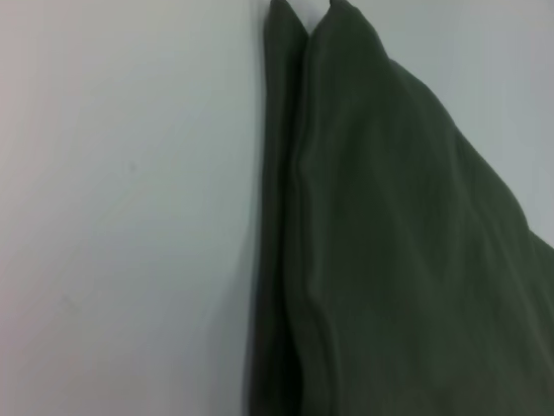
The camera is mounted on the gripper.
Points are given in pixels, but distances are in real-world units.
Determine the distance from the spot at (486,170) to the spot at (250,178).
About 18.4 cm
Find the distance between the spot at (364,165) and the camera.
About 25.0 cm
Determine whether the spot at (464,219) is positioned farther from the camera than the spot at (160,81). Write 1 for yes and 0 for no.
1
